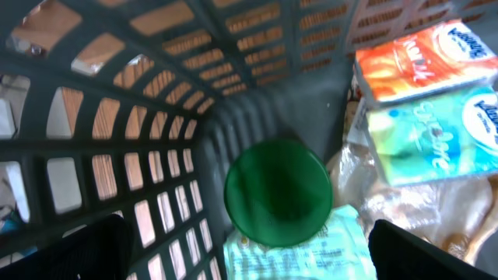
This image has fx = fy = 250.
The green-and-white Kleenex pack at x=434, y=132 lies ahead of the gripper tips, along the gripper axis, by 0.07 meters.
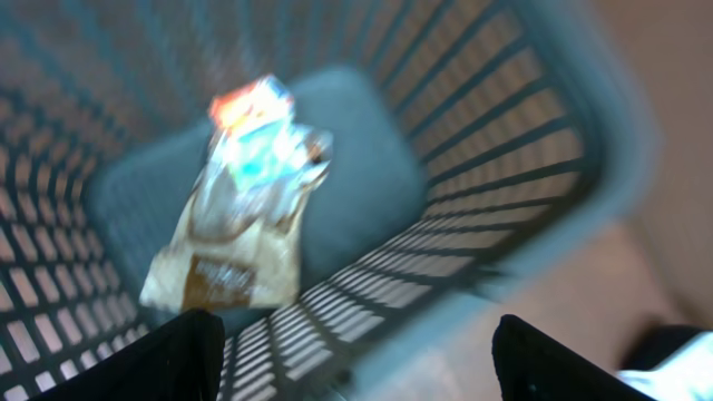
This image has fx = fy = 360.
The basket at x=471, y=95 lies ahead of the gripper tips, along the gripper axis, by 0.28 meters.
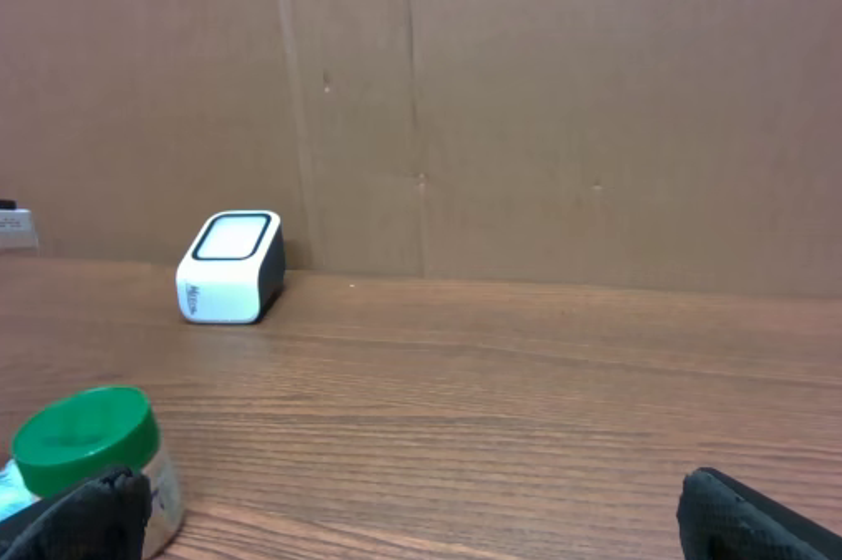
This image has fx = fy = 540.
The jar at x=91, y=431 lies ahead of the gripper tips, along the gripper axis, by 0.15 meters.
